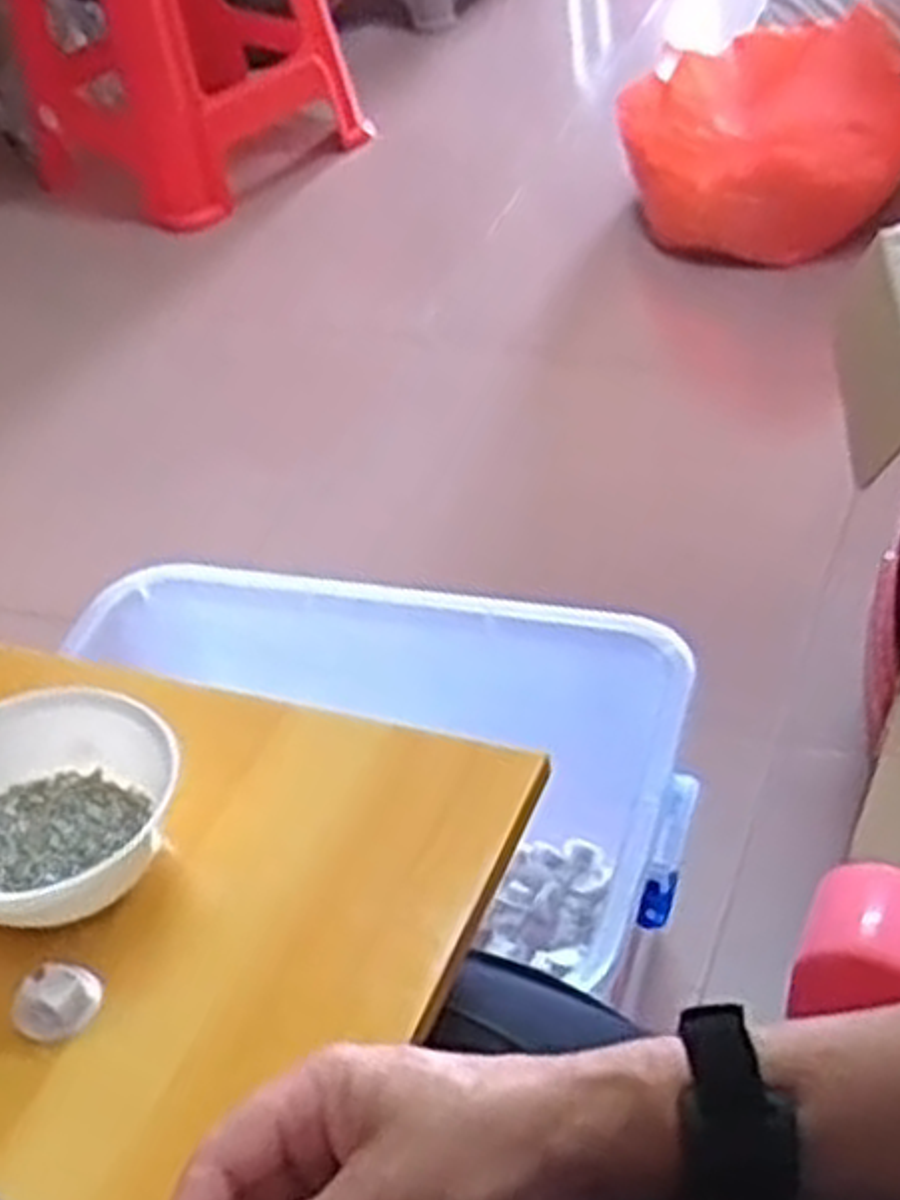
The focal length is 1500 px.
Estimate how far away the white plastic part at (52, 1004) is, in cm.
60.4
